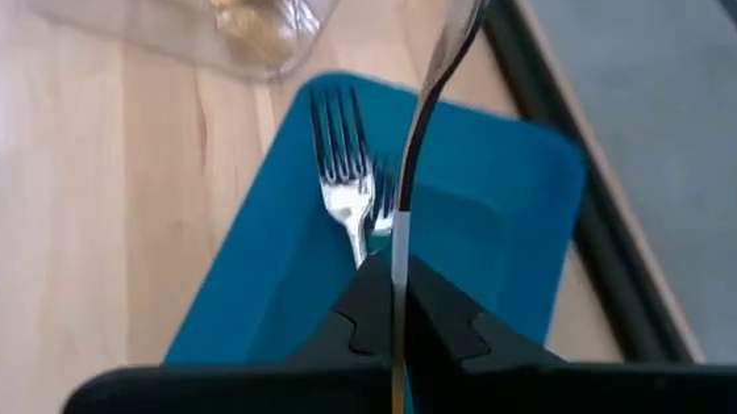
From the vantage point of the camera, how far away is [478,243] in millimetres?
231

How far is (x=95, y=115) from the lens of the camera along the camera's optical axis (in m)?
0.266

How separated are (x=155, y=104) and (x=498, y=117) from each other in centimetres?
21.2

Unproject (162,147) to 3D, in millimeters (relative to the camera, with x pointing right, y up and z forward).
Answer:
(-127, 37, 257)

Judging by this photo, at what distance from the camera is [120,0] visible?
302 mm

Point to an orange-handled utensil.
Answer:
[417,133]

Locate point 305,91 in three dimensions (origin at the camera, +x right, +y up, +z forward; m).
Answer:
(-0.028, 0.052, 0.192)

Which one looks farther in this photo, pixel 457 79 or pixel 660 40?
pixel 660 40

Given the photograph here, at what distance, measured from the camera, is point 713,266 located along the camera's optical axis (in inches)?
39.32

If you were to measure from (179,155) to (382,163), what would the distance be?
12.8cm

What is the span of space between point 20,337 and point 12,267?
41 mm

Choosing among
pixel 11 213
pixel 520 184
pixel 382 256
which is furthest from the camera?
pixel 11 213

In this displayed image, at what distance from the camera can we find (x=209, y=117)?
0.870ft

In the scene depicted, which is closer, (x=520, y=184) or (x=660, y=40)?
(x=520, y=184)

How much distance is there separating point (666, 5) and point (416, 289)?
1.643 m

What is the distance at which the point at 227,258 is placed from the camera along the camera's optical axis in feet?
0.563

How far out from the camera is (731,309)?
0.958 m

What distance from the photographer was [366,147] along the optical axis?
0.680ft
